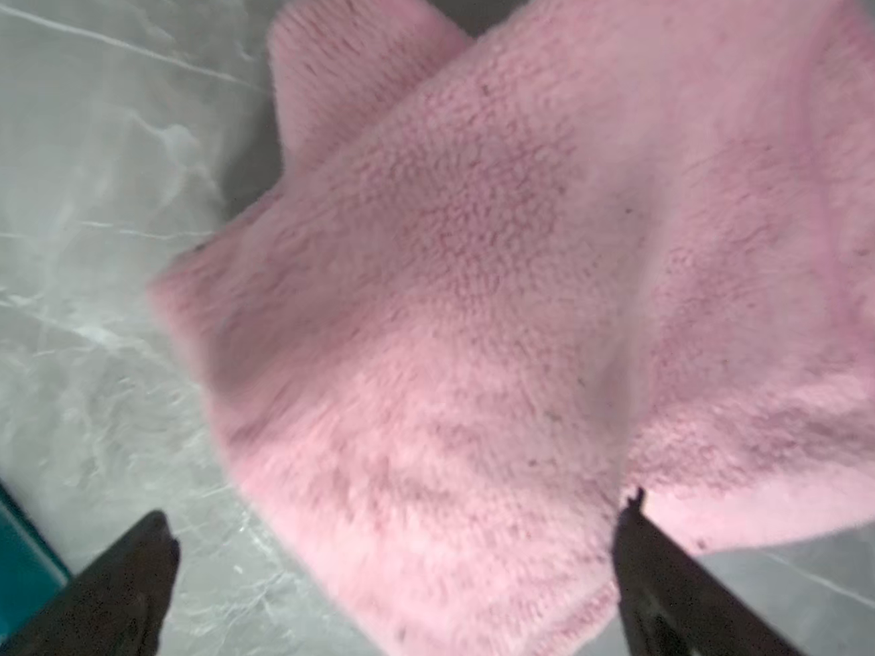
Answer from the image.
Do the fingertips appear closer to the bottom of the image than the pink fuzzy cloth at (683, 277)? Yes.
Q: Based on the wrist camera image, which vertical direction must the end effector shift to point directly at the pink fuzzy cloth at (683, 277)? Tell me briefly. In the picture, up.
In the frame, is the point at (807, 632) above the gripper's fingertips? No.
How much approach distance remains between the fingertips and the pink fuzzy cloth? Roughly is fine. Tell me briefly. 40 mm more.
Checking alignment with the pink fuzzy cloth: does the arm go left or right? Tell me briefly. My answer: right.
